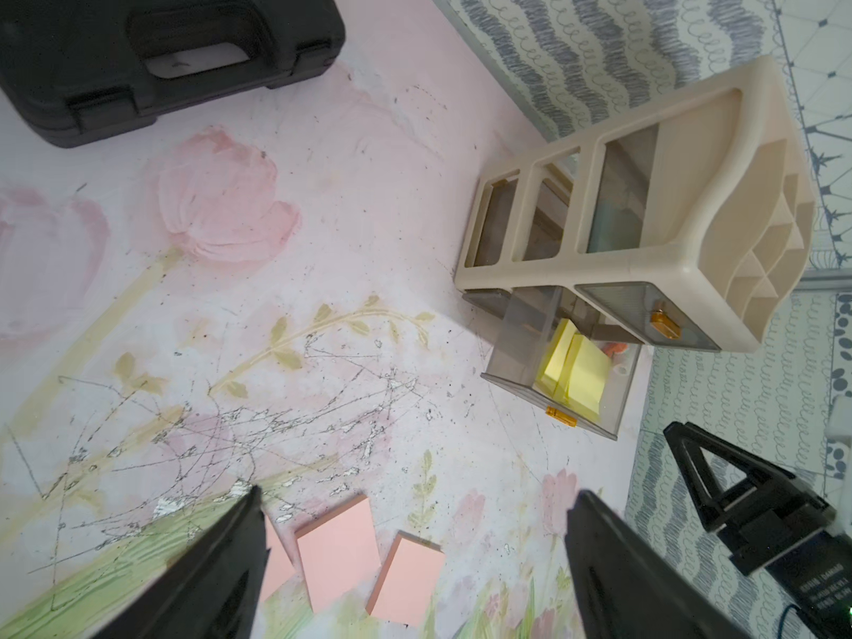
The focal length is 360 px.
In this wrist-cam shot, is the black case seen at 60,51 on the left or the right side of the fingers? left
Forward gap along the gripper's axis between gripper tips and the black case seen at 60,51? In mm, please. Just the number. 182
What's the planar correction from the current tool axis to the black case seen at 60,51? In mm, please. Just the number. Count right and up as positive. (-203, 120)
